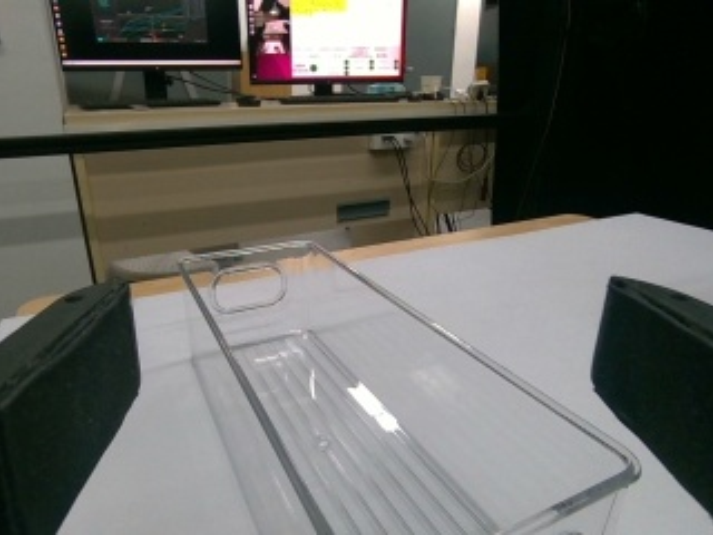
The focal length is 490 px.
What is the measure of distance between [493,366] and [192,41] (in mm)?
1768

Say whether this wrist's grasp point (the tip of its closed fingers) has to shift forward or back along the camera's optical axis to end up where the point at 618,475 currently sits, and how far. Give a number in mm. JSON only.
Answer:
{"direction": "forward", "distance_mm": 39}

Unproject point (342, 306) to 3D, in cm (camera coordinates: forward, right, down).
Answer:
(32.2, -1.0, 2.6)

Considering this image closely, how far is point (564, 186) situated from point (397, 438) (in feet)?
5.09

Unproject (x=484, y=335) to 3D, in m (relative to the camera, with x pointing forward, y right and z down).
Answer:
(0.385, 0.098, 0.053)

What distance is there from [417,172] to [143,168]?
3.080 feet

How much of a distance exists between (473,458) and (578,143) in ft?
5.16

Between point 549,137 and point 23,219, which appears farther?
point 549,137

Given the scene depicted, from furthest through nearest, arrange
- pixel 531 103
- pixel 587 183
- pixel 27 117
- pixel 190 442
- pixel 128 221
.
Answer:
pixel 587 183, pixel 531 103, pixel 128 221, pixel 27 117, pixel 190 442

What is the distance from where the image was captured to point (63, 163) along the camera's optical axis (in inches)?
47.75

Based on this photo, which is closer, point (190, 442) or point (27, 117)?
point (190, 442)

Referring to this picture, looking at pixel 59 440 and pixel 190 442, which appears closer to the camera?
pixel 59 440

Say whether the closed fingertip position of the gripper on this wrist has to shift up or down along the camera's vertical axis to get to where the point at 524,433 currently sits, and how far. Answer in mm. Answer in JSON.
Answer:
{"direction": "down", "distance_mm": 57}

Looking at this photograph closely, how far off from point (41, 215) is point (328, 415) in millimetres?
1279

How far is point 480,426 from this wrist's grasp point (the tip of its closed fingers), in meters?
0.14

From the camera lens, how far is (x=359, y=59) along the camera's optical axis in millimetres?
1859

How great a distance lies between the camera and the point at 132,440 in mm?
256

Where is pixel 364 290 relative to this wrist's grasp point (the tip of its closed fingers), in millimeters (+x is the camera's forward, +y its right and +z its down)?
(172, 5, 6)

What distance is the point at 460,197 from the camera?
6.250 feet

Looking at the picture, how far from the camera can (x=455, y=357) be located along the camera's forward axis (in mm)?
222

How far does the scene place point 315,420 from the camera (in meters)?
0.28

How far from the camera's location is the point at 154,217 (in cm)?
141.1

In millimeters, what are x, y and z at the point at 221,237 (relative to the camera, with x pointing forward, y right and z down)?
(1540, -440, -98)

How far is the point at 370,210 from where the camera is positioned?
1762 mm

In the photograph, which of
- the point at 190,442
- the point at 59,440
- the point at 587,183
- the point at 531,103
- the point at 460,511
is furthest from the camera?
the point at 587,183

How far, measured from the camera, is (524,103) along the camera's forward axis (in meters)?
1.54

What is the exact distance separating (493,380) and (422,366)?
0.179 feet
